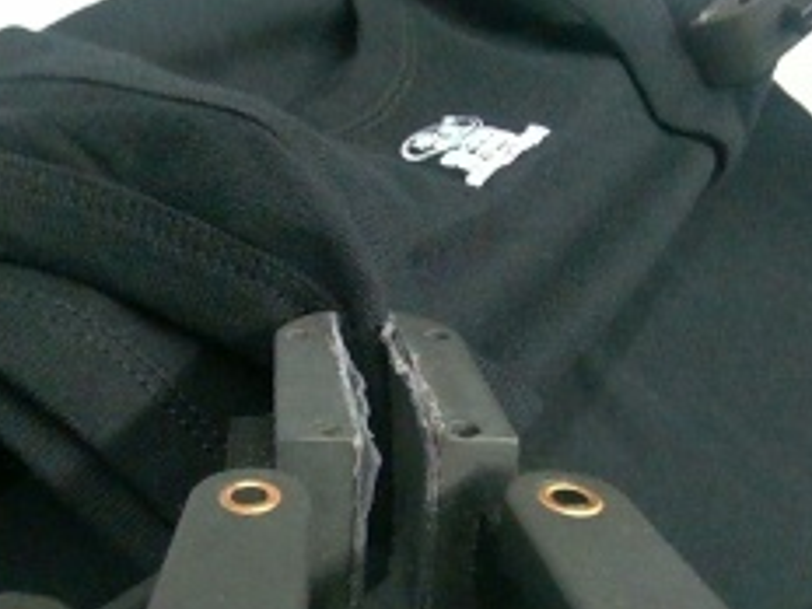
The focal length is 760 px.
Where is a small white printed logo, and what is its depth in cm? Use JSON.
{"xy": [474, 141], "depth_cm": 18.0}
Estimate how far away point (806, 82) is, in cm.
30.1
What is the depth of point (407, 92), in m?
0.188
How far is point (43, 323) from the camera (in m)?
0.103
